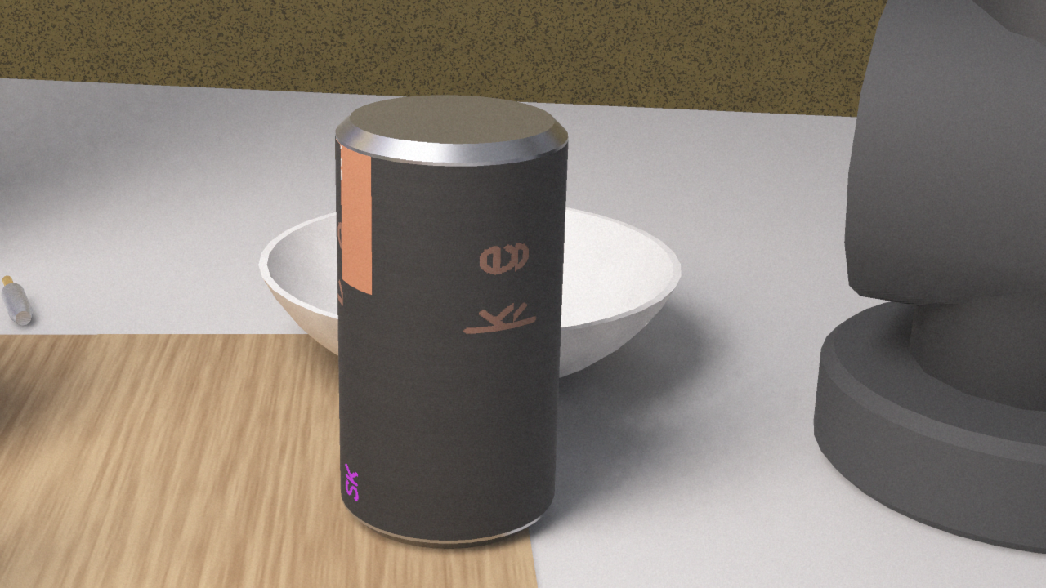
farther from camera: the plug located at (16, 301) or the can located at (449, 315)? plug
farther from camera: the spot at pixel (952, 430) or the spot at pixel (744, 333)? spot at pixel (744, 333)
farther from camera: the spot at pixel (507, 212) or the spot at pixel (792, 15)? spot at pixel (792, 15)
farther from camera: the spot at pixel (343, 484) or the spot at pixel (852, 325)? spot at pixel (852, 325)
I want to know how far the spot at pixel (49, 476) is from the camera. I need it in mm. 477
